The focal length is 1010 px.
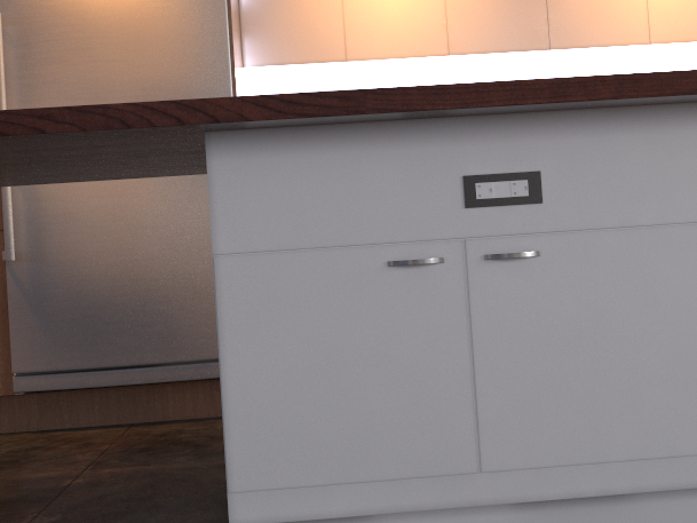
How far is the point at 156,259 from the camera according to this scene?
13.5 ft

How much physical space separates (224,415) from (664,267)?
958 mm

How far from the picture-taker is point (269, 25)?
4.72 meters

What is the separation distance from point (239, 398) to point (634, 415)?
0.82 metres

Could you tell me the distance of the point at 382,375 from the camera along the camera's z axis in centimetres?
209

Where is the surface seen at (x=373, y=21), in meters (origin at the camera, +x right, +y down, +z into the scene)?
(0.12, -1.13, 4.74)

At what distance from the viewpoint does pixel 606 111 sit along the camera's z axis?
6.88ft

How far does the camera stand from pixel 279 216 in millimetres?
2075

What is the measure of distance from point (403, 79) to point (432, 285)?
3.04m

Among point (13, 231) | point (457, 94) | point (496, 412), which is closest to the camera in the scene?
point (457, 94)

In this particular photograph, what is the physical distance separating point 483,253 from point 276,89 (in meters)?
3.05

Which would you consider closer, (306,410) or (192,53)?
(306,410)

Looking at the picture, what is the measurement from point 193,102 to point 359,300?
52 centimetres

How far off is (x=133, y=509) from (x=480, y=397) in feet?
3.69

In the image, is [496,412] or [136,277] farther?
[136,277]

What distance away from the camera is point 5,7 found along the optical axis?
410 cm

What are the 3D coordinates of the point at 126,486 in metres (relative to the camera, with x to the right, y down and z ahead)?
(-0.65, 0.66, 3.02)

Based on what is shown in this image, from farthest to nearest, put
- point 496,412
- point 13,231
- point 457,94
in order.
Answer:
point 13,231 > point 496,412 > point 457,94

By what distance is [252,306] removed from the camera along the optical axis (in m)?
2.07

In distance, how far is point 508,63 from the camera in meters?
5.00

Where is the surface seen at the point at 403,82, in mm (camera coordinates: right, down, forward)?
(271, -883, 4977)

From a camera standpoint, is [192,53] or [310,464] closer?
[310,464]

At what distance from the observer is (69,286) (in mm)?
4095
